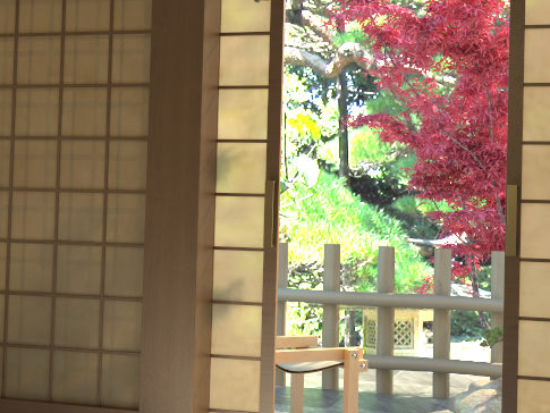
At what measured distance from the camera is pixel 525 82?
14.0 ft

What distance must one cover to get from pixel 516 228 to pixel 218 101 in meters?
1.50

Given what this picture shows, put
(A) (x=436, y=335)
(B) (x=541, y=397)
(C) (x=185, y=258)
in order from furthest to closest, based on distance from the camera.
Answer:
(A) (x=436, y=335) → (C) (x=185, y=258) → (B) (x=541, y=397)

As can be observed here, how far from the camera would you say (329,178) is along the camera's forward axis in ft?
34.7

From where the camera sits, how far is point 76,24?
484 centimetres

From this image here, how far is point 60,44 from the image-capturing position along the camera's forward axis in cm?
486

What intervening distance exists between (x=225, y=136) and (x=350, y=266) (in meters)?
6.04

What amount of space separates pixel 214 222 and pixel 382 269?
2598 mm

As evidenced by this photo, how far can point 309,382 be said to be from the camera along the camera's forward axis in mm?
8015

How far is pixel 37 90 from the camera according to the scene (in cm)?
490

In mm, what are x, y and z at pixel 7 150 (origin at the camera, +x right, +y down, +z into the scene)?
(-1297, -274, 4951)

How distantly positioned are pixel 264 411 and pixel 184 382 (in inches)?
15.5

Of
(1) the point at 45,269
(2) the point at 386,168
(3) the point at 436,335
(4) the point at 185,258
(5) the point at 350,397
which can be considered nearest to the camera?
(4) the point at 185,258

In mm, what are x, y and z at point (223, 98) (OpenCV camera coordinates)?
(-237, -507, 4709)

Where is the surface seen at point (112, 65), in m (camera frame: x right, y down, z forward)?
(-0.76, -0.67, 4.77)

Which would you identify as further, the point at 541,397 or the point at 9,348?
the point at 9,348

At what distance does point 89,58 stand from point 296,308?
614 cm

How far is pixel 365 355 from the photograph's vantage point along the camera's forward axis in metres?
7.03

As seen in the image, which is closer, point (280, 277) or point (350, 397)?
point (350, 397)

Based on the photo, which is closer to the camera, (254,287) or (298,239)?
(254,287)

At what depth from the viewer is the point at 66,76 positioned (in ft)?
15.9

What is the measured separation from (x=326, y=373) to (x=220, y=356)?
2642mm

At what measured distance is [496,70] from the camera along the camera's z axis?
6.89m
